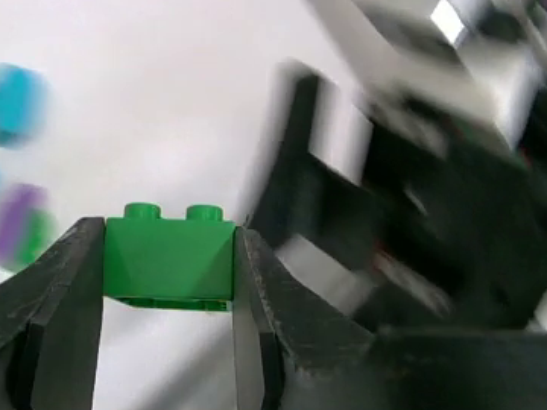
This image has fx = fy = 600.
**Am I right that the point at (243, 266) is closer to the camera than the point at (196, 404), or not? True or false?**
True

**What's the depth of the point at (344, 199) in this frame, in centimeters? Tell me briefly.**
That's 31.4 cm.

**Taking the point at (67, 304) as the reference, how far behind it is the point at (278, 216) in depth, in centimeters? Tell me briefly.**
Looks like 20.5 cm.

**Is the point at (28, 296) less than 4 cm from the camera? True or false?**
False

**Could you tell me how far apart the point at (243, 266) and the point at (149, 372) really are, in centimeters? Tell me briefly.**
roughly 41.6 cm

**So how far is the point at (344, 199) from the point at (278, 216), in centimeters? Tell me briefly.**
Just about 3.6 cm.

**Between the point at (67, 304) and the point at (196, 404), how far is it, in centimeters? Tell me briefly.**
45.6 cm or so.

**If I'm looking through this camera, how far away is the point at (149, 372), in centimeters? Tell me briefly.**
Estimated at 50.0 cm.

